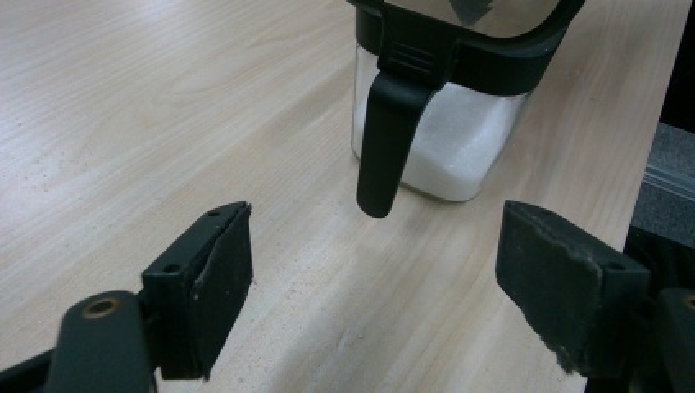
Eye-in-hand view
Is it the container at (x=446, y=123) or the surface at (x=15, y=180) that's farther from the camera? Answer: The surface at (x=15, y=180).
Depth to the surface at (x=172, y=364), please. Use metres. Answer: About 0.068 metres.
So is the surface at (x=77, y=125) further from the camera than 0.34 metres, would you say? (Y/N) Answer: N.
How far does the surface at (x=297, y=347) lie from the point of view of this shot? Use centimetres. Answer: About 13.6 centimetres.
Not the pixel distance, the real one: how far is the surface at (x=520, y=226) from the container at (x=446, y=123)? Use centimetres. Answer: About 6.5 centimetres.
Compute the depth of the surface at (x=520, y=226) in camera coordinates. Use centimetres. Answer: About 9.0 centimetres.
